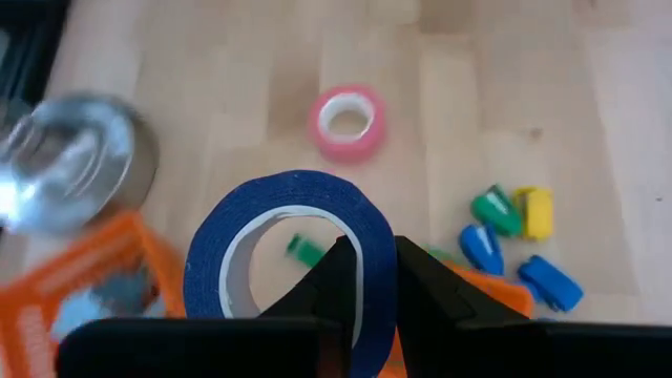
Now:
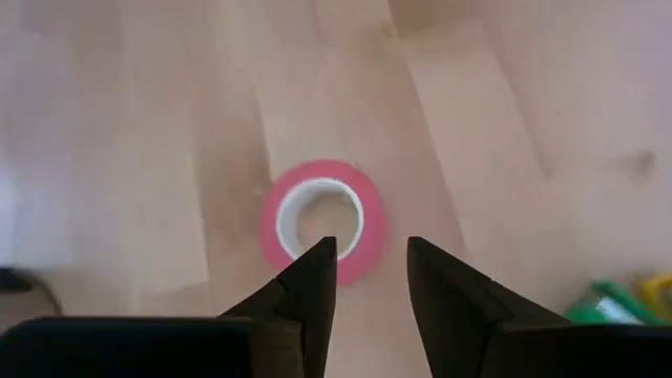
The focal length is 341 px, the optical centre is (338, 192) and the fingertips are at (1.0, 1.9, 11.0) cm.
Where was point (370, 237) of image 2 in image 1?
[374, 134]
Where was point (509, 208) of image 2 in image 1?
[456, 142]
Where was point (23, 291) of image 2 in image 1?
[137, 125]
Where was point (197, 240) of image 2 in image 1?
[262, 118]
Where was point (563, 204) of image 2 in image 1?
[486, 146]
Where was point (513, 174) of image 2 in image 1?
[463, 125]
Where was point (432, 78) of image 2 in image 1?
[433, 60]
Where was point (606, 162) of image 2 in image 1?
[516, 129]
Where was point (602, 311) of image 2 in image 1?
[490, 200]
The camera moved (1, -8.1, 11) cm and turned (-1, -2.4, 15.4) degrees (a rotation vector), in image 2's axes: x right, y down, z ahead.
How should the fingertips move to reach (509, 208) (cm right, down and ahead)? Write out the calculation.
Same point in image 1: (456, 142)
Lens distortion: small
Corrected for the turn = (456, 142) rotated by (1, 2.4, -15.4) degrees = (454, 103)
Parallax in y = 103 - 208 = -105 px
Pixels from centre = 103 - 192 = -89 px
Depth = (focal length * move down - pixels from centre * move ahead) / parallax = (341 * (-8.1) - (-89) * 11) / (-105) = (-2762.1 - (-979)) / (-105) = -1783.1 / (-105) = 17.0 cm
Right of the camera = (x - centre x) * depth / focal length = (509 - 338) * 17.0 / 341 = 8.5 cm
Down from the camera = (y - centre y) * depth / focal length = (208 - 192) * 17.0 / 341 = 0.8 cm
From the fingertips = (right, down, depth) - fingertips = (8.5, 0.8, 17.0) - (1.0, 1.9, 11.0) = (7.5, -1.1, 6.0) cm
Between the fingers? no
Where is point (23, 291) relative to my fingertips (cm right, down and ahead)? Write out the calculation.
Same point in image 1: (137, 125)
Lens distortion: small
Corrected for the turn = (137, 125) rotated by (1, 2.4, -15.4) degrees = (144, 173)
Parallax in x = 144 - 23 = 121 px
Pixels from centre = 144 - 338 = -194 px
Depth = (focal length * move right - pixels from centre * move ahead) / parallax = (341 * 1 - (-194) * 11) / 121 = (341 - (-2134)) / 121 = 2475 / 121 = 20.5 cm
Right of the camera ~ -19.2 cm
Down from the camera ~ 6.0 cm
From the fingertips = (right, down, depth) - fingertips = (-19.2, 6.0, 20.5) - (1.0, 1.9, 11.0) = (-20.2, 4.1, 9.5) cm
Between the fingers? no
